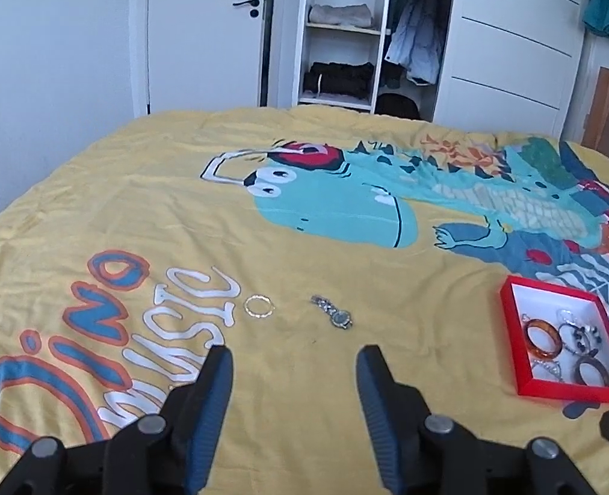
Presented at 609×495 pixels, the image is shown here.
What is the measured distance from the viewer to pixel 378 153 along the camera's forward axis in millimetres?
960

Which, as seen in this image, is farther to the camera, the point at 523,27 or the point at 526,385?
the point at 523,27

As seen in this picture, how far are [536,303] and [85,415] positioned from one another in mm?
651

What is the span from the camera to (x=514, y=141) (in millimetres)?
1170

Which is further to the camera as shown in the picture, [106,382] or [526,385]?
[526,385]

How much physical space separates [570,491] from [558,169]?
4.136 feet

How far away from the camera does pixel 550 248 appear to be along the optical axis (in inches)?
26.10

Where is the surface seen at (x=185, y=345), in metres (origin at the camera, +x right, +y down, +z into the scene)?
(-0.140, 0.114, 0.407)

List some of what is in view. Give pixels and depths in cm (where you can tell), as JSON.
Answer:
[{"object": "open wardrobe", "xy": [360, 3]}, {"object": "red box", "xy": [514, 334], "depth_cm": 44.8}, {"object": "white door", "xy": [204, 3], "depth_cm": 174.7}, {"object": "thin silver ring-shaped bracelet", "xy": [257, 305]}]

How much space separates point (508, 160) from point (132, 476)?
4.201 ft

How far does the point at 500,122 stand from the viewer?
1536 mm

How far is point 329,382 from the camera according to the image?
39.6 centimetres

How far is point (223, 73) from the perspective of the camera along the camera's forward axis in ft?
6.431

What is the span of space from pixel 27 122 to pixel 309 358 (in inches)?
67.74

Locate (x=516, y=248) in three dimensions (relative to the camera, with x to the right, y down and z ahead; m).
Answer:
(0.425, -0.001, 0.655)

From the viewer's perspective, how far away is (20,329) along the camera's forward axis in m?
0.381

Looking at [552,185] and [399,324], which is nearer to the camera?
[399,324]

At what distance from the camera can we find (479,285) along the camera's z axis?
1.793ft
